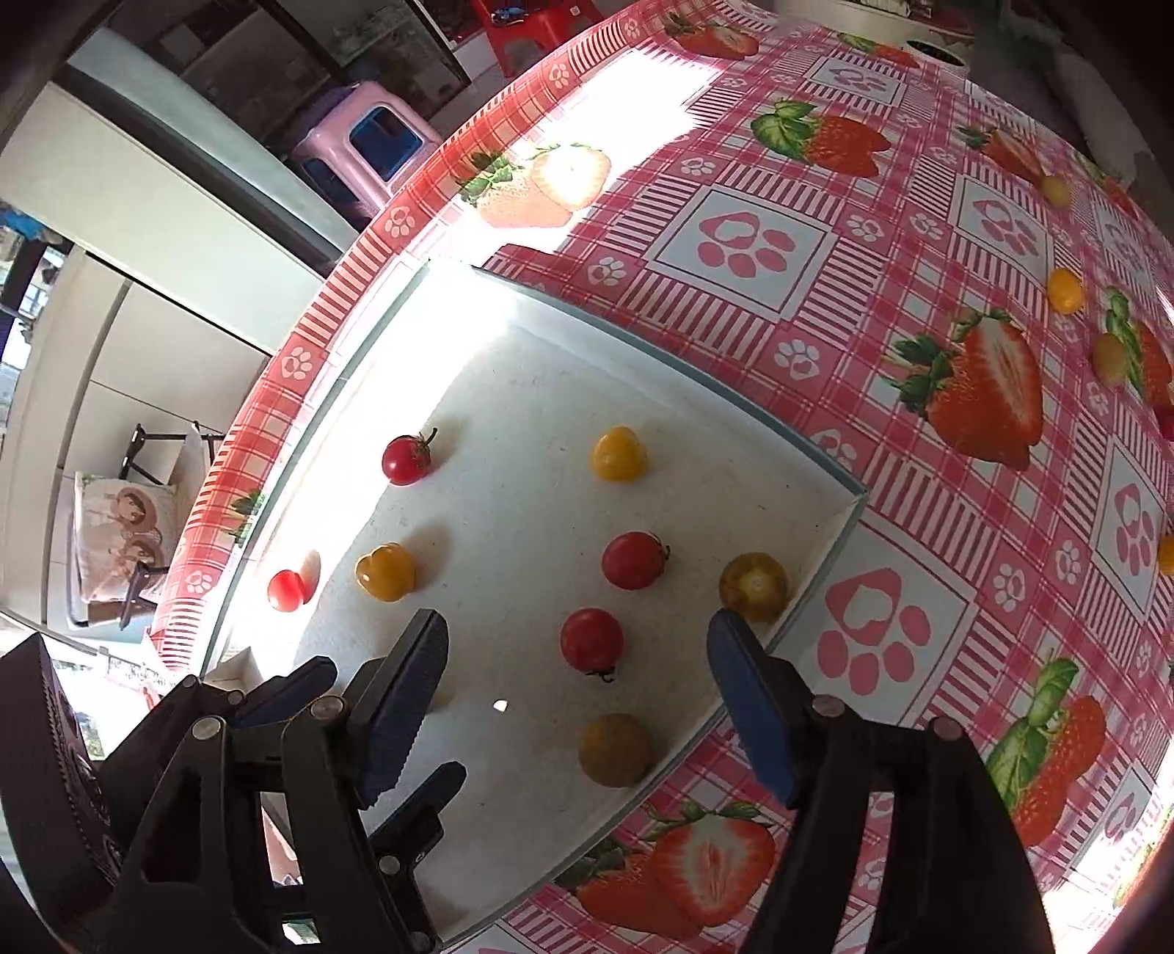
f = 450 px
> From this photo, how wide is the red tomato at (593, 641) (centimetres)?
2.3 centimetres
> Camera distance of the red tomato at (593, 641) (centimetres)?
14.1 centimetres
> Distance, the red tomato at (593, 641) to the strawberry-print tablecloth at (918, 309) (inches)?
7.6 inches
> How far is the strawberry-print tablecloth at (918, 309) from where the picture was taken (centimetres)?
14.2 centimetres
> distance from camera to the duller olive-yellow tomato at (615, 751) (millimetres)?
129 millimetres
